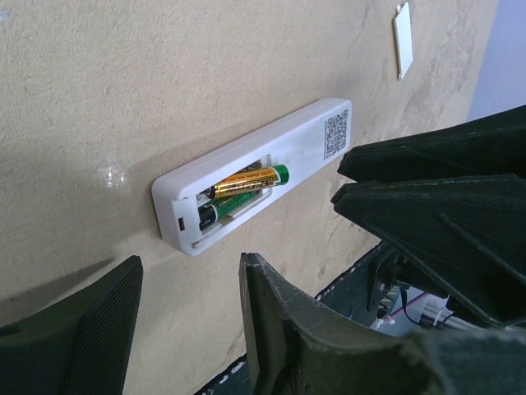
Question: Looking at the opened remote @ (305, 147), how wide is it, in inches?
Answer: 1.5 in or so.

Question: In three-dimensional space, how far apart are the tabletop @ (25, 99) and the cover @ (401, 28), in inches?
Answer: Around 12.0 in.

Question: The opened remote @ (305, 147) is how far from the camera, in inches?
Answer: It's about 7.9 in away.

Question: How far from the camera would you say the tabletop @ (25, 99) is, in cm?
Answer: About 11.2 cm from the camera.

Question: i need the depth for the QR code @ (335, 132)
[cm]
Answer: That's 22.1 cm.

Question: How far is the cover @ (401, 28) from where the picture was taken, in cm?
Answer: Maybe 29.4 cm.

